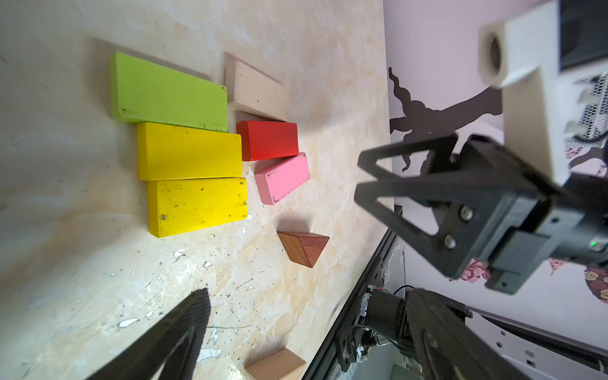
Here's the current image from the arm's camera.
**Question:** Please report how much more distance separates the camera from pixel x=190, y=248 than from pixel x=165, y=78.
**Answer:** Roughly 2.9 centimeters.

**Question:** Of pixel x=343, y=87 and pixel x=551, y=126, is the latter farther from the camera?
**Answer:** No.

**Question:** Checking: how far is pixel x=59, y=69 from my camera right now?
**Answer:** Depth: 9.5 centimeters.

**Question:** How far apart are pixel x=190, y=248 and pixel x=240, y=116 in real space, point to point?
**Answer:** Estimated: 10.0 centimeters.

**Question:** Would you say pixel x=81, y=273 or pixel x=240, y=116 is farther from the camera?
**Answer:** Looks like pixel x=240, y=116.

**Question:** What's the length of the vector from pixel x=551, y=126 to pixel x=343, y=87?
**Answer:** 24.7 centimeters

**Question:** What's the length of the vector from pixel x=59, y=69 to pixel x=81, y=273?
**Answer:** Around 9.0 centimeters.

